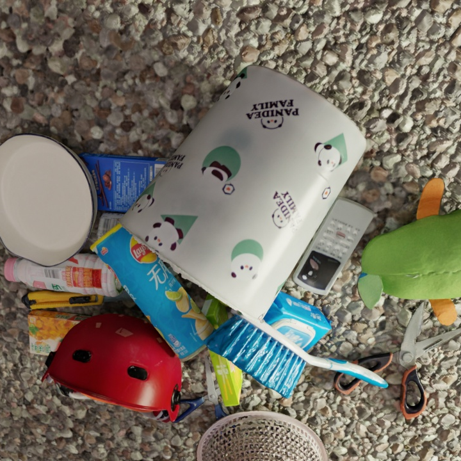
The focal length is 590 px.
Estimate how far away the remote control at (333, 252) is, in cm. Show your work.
Edge pixels: (358, 203), (306, 290)
Real size parallel to the image plane ~ 14.9 cm
Apparent size = sqrt((358 - 306)**2 + (290 - 203)**2) = 101 px
Distance = focal length * real size / apparent size = 590 * 14.9 / 101 = 87.0 cm
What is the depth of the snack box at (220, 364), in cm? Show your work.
Edge pixels: (209, 295), (235, 405)
Real size parallel to the image plane ~ 17.8 cm
Apparent size = sqrt((235 - 209)**2 + (405 - 295)**2) = 113 px
Distance = focal length * real size / apparent size = 590 * 17.8 / 113 = 92.9 cm
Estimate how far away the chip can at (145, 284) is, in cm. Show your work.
Edge pixels: (108, 231), (203, 349)
Real size parallel to the image plane ~ 21.7 cm
Apparent size = sqrt((203 - 108)**2 + (349 - 231)**2) = 151 px
Distance = focal length * real size / apparent size = 590 * 21.7 / 151 = 84.8 cm
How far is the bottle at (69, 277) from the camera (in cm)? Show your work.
Edge pixels: (3, 265), (116, 277)
Real size parallel to the image plane ~ 18.4 cm
Apparent size = sqrt((116 - 3)**2 + (277 - 265)**2) = 114 px
Distance = focal length * real size / apparent size = 590 * 18.4 / 114 = 95.2 cm
